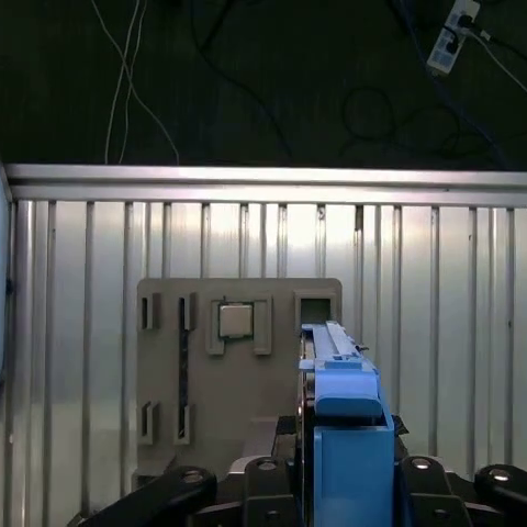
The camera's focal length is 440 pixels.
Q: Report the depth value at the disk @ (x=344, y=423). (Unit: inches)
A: 4.8 in.
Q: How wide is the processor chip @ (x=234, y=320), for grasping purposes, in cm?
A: About 3.3 cm, judging by the image.
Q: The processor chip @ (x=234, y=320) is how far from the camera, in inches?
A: Looks like 17.0 in.
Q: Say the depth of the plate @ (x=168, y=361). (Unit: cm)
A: Depth: 44.0 cm.
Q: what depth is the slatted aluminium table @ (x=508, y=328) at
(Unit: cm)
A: It's roughly 46.0 cm from the lens.
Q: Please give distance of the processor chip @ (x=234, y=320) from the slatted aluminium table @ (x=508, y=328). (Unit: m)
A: Straight line: 0.288 m.
